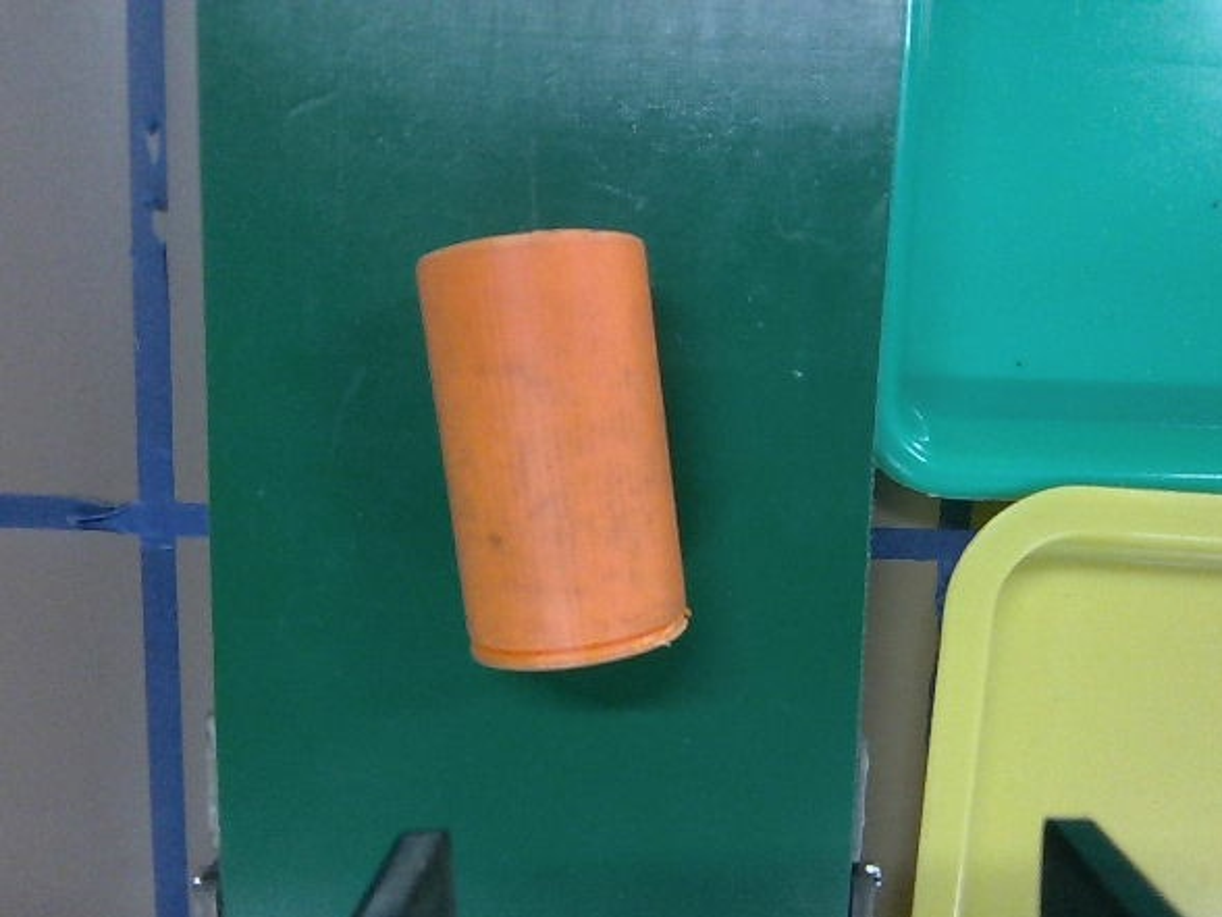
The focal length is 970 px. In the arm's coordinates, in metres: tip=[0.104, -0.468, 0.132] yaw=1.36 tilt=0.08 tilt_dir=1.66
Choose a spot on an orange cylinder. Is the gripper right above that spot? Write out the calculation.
Orange cylinder: pixel (537, 317)
Spot straight below the gripper: (699, 721)
Error right in the image: about -0.031 m
Error up in the image: about 0.089 m
Image right, in the arm's axes = (cos(yaw), sin(yaw)) = (cos(1.36), sin(1.36)) = (0.209, 0.978)
Image up, in the arm's axes = (-sin(yaw), cos(yaw)) = (-0.978, 0.209)
Move = error right * image right + error up * image up = -0.031 * (0.209, 0.978) + 0.089 * (-0.978, 0.209) = (-0.094, -0.012) m
New position = tip + move = (0.104, -0.468) + (-0.094, -0.012) = (0.010, -0.480) m
Length of the move = sqrt((-0.094)^2 + (-0.012)^2) = 0.095 m
Lined up (within 0.02 m)? 0.095 >= 0.02, so no
